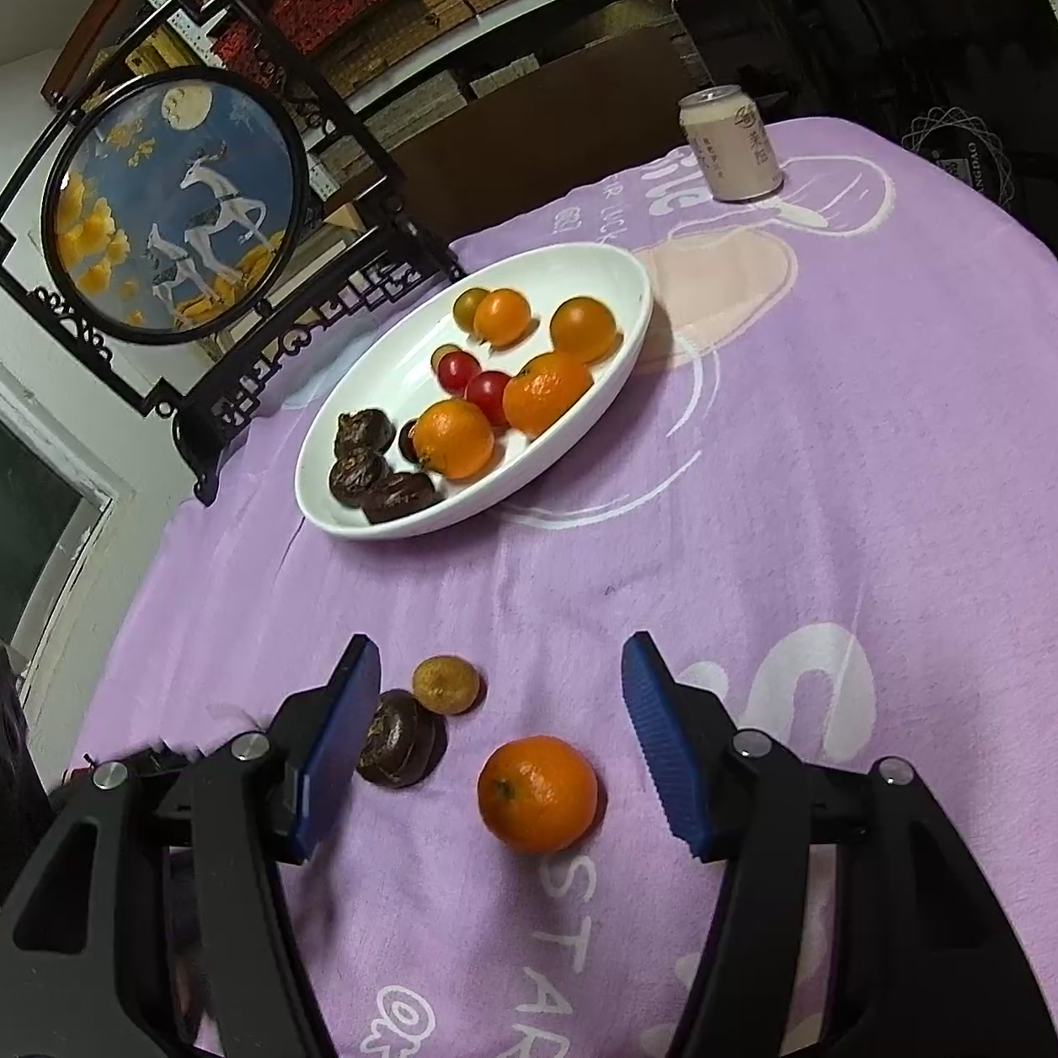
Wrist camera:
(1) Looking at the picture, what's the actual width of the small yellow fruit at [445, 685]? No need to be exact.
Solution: 3 centimetres
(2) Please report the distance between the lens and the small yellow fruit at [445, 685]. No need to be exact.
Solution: 19 centimetres
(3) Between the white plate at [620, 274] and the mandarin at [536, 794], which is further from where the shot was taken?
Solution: The white plate
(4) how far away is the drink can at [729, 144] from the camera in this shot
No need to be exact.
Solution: 28 centimetres
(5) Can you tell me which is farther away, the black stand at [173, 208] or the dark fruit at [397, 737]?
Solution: The black stand
